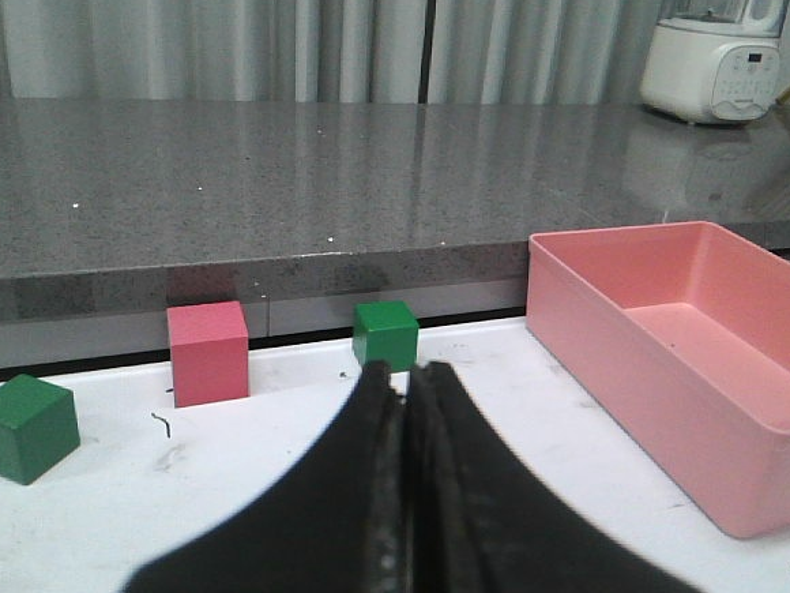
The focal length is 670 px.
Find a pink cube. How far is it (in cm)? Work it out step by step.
Position in the image: (210, 331)
Opposite edges: (205, 305), (214, 401)
Size in pixels = √((214 − 205)² + (401 − 305)²) = 96 px
Physical size ≈ 8.1 cm
Depth = focal length × physical size ÷ size in pixels = 670 × 8.1 ÷ 96 = 56.5 cm
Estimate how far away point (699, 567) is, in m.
0.439
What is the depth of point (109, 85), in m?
1.093
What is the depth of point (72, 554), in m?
0.411
